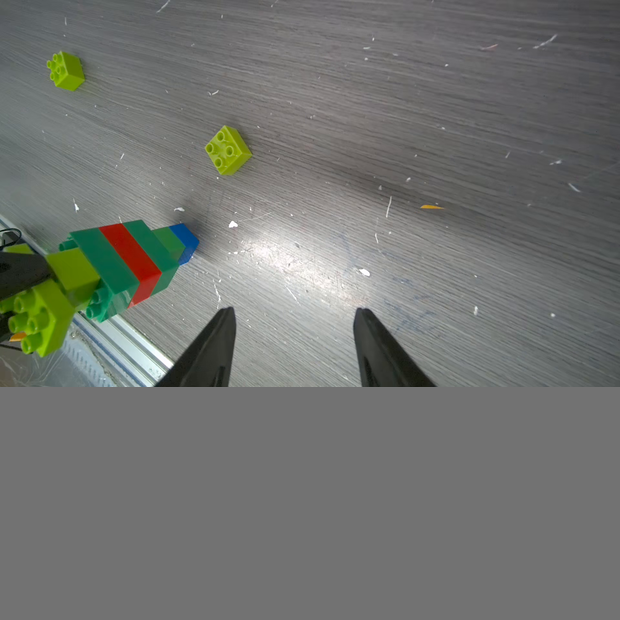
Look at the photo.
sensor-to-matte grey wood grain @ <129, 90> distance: 28.0cm
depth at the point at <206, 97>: 23.7cm
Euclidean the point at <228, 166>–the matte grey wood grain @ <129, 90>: 19.4cm
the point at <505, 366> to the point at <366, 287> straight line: 10.5cm
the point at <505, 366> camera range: 15.7cm
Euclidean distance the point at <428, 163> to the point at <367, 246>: 7.8cm
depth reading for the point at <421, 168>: 16.9cm
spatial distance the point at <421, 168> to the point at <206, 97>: 22.3cm
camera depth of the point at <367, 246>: 18.6cm
